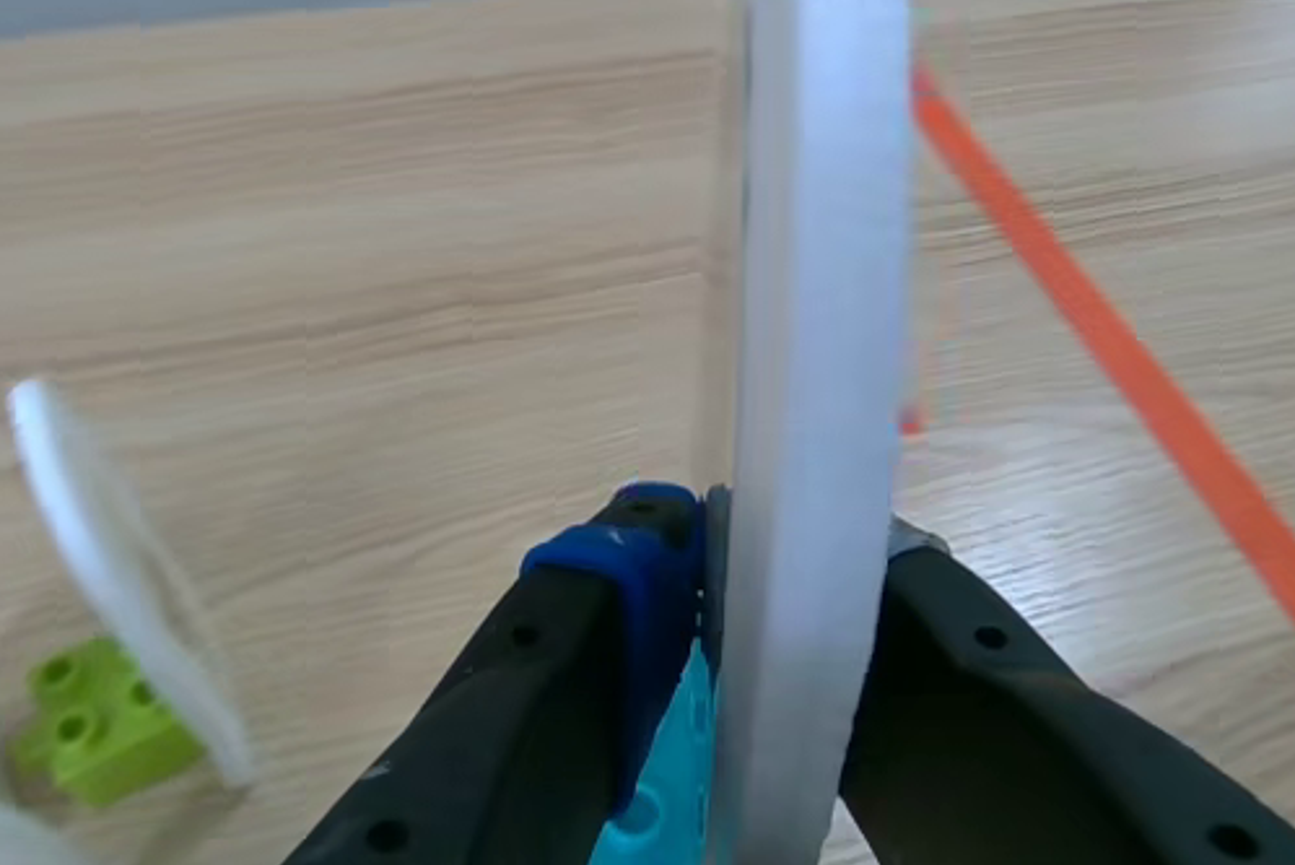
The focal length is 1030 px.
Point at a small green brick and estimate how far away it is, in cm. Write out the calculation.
Position in the image: (115, 718)
Edges: (39, 666), (137, 790)
Size in the image = √((137 - 39)² + (790 - 666)²) = 158 px
True size ≈ 3.5 cm
Depth = focal length · true size / size in the image = 1030 · 3.5 / 158 = 22.8 cm
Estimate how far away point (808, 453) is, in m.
0.081
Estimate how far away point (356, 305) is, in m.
0.337
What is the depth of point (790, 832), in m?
0.098
